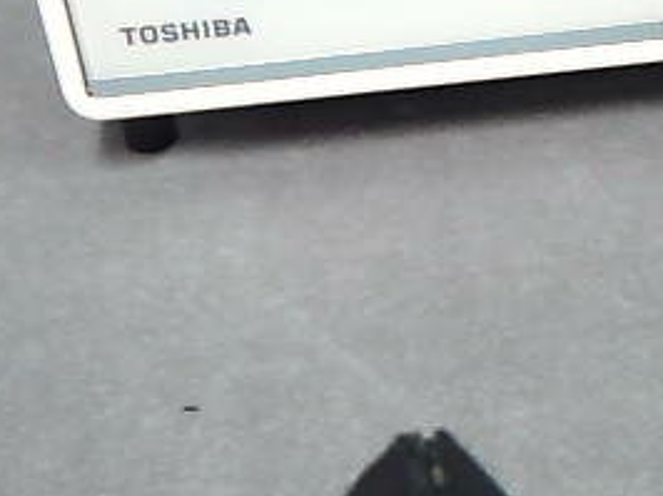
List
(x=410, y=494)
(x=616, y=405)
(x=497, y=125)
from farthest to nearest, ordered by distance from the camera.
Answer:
(x=497, y=125) > (x=616, y=405) > (x=410, y=494)

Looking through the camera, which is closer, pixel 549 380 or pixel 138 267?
pixel 549 380

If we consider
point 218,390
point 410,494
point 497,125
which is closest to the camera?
point 410,494

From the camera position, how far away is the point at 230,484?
0.280 m

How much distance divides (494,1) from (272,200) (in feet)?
0.327

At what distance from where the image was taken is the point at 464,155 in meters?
0.393

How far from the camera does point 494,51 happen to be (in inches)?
14.89

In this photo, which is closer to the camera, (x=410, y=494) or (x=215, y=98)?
(x=410, y=494)

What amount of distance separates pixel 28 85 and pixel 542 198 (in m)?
0.224

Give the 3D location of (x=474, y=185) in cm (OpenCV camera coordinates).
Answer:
(4.8, -2.1, 37.7)

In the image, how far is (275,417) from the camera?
0.297 m

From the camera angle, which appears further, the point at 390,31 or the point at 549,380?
the point at 390,31

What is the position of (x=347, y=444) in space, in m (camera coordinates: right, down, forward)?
(0.004, 0.050, 0.286)

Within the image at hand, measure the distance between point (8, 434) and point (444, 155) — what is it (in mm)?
173

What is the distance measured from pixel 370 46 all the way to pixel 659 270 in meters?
0.124

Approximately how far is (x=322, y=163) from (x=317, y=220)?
0.035 meters

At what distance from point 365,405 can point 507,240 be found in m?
0.082

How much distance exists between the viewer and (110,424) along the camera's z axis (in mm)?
302

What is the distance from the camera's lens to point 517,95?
0.424 metres

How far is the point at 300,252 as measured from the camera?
1.167 ft

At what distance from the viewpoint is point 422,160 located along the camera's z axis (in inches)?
15.47

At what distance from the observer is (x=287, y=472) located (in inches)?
11.08

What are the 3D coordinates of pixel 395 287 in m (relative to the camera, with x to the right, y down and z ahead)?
(0.019, 0.012, 0.336)
